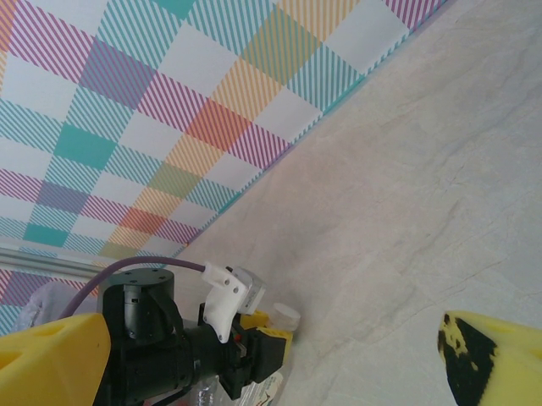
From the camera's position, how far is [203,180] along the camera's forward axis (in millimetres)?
698

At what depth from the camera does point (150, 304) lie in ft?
0.996

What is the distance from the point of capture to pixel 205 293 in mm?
695

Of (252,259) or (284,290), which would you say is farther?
(252,259)

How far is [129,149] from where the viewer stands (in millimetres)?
612

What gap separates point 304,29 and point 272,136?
0.199 m

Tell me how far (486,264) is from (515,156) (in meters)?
0.103

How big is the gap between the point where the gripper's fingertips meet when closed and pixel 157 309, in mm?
247

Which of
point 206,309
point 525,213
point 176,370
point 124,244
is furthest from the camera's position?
point 124,244

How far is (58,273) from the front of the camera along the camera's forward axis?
0.901 m

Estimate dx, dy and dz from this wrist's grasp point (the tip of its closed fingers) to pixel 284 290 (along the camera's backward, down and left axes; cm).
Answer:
(-40.4, 9.4, -2.5)

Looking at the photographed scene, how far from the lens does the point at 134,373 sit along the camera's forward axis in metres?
0.295

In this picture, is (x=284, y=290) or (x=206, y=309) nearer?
(x=206, y=309)

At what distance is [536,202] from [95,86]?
56.9 cm

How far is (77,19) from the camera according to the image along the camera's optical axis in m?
0.426

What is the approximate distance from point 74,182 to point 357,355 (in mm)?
613

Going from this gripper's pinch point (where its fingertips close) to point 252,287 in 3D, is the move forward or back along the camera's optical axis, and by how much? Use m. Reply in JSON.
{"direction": "forward", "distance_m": 0.268}

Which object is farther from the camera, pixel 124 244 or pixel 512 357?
pixel 124 244

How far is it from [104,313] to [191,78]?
362mm

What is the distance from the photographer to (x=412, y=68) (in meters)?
0.433

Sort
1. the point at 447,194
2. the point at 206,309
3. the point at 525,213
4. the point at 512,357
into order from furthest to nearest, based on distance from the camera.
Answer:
the point at 206,309 → the point at 447,194 → the point at 525,213 → the point at 512,357

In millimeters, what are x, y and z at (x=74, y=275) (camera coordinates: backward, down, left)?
(-919, 198, 537)

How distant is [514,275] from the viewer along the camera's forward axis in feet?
0.901

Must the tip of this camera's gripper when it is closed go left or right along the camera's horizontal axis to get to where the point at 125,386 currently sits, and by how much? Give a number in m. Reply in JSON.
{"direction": "left", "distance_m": 0.125}

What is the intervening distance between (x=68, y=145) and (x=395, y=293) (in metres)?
0.583

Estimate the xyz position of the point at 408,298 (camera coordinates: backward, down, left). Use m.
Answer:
(-0.342, 0.097, -0.146)

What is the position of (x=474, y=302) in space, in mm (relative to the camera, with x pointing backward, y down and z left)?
(-292, 87, -184)
